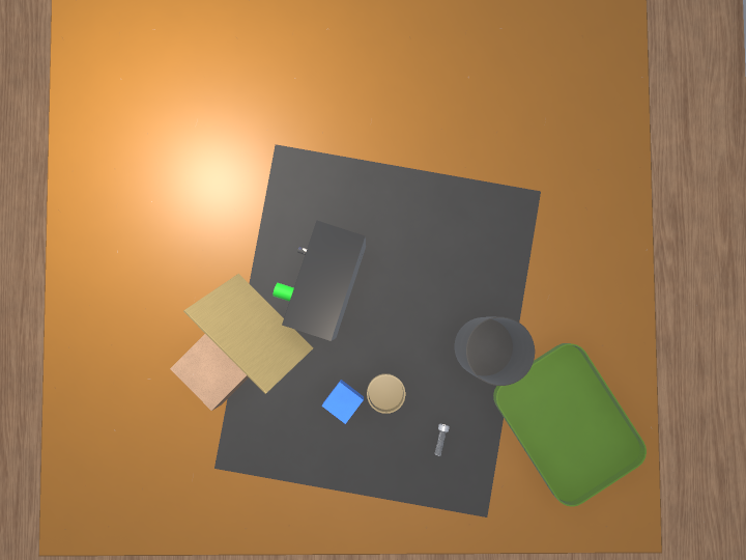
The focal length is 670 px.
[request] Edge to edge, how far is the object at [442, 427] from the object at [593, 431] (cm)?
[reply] roughly 7.7 centimeters
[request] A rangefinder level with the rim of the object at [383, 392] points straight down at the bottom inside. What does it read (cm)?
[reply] roughly 2.2 centimeters
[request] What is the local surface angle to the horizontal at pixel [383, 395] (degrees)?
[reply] roughly 0°
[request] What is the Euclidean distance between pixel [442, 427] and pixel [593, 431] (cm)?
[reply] roughly 22.5 centimeters
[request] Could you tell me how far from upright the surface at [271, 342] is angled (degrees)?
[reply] roughly 41°
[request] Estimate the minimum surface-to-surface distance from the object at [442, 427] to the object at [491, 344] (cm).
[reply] roughly 8.4 centimeters
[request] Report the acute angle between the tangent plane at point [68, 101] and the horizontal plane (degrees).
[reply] roughly 0°
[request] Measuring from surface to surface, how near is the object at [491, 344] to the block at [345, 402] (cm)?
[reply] roughly 15.0 centimeters
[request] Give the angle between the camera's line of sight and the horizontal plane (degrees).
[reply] roughly 87°
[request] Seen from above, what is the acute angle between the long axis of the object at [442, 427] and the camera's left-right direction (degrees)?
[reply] roughly 77°
